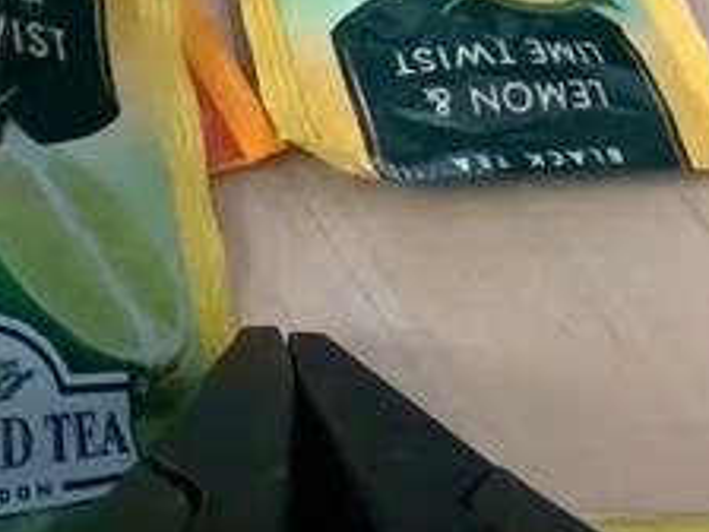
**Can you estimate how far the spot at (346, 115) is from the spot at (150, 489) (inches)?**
About 2.6 in, straight-line.

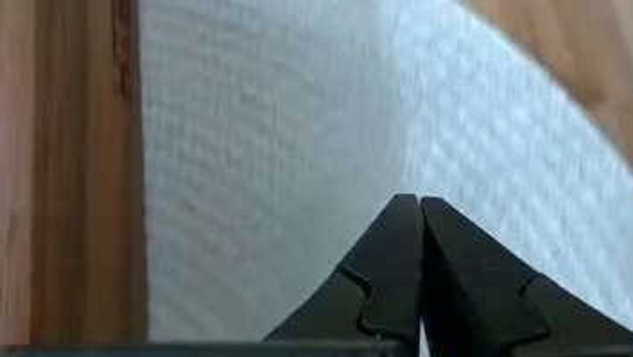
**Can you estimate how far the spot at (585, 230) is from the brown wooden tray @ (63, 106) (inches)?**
About 4.8 in, straight-line.

